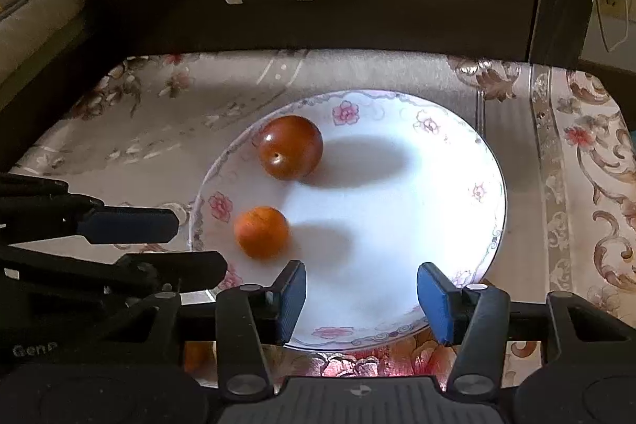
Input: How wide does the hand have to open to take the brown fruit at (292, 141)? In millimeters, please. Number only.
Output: 41
